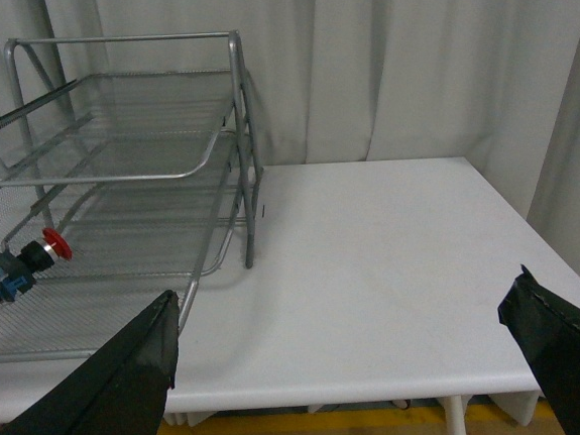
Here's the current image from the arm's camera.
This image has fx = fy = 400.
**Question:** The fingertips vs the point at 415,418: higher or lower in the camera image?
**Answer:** Higher.

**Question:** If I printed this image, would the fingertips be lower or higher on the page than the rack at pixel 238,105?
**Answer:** Lower.

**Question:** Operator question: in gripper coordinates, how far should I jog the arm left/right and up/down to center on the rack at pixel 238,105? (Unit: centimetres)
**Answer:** 7 left; 7 down

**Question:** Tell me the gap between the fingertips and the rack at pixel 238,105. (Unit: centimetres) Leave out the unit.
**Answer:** 40

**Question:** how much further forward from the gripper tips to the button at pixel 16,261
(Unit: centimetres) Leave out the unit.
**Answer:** 20

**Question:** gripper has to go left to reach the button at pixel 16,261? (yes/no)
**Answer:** Yes.

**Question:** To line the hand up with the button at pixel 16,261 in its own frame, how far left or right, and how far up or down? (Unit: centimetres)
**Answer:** 26 left; 16 down

